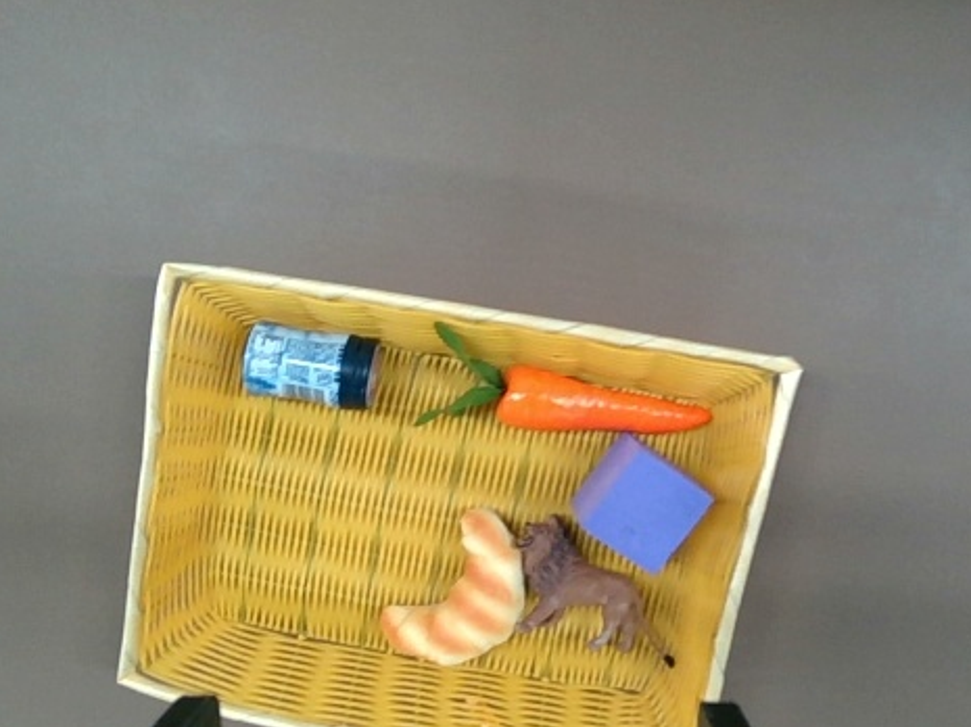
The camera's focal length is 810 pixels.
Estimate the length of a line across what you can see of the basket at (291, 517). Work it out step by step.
Actual span ≈ 38.3 cm
Opposite edges: (141, 482), (745, 580)
Span in the image = √((745 − 141)² + (580 − 482)²) = 612 px
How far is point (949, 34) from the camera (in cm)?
51.7
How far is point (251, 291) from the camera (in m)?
0.486
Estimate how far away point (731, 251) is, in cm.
53.9
